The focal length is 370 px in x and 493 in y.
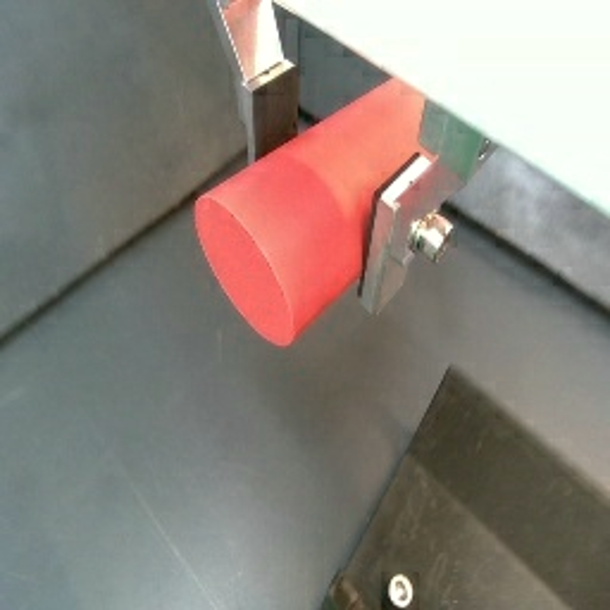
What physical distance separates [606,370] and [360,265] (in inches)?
7.45

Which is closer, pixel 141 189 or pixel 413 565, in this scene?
pixel 413 565

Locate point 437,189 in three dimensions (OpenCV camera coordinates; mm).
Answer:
(43, -27, 114)

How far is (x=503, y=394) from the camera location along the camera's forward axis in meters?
0.216

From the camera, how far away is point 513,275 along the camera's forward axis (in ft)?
0.853

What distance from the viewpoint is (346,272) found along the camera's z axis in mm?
133

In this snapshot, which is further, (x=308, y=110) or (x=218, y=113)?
(x=308, y=110)

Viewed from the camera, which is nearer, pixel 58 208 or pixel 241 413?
pixel 241 413

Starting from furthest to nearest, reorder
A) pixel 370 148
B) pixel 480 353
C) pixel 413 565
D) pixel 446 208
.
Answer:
1. pixel 446 208
2. pixel 480 353
3. pixel 413 565
4. pixel 370 148

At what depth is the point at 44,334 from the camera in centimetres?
22.7

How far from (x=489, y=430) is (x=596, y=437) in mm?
84

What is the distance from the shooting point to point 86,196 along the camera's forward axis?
24.2 centimetres

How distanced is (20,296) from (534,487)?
0.286 metres

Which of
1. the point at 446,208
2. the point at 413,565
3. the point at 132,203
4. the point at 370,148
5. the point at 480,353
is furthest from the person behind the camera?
the point at 446,208

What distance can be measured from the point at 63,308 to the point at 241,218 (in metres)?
0.180

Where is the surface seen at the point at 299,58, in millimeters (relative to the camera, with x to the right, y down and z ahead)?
(1, -172, 341)

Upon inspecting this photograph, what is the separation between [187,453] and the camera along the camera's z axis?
0.639 feet

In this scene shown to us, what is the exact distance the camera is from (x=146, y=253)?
10.28 inches

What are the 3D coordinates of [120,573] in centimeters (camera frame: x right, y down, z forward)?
(-8.1, 9.1, 16.8)

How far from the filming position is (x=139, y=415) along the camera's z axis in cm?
20.4

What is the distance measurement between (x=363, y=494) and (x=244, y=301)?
0.101 m

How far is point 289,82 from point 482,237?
0.194m

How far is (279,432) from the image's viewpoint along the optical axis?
0.202 metres
